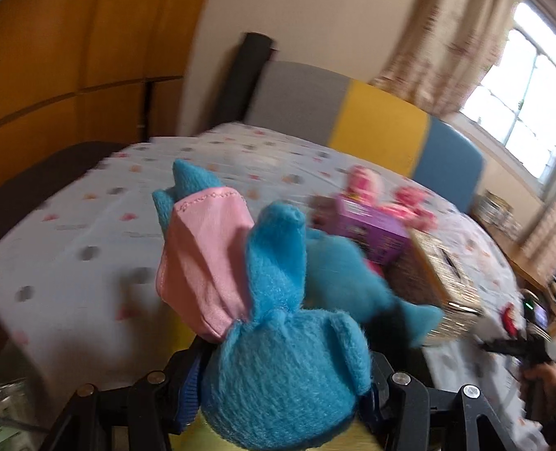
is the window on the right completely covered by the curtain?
no, bright light is coming through part of the window.

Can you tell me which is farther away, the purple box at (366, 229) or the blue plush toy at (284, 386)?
The purple box.

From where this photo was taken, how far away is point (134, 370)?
19.2 centimetres.

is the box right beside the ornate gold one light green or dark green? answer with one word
purple

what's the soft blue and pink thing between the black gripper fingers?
it looks like a plush toy.

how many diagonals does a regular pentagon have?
a regular pentagon has five diagonals.

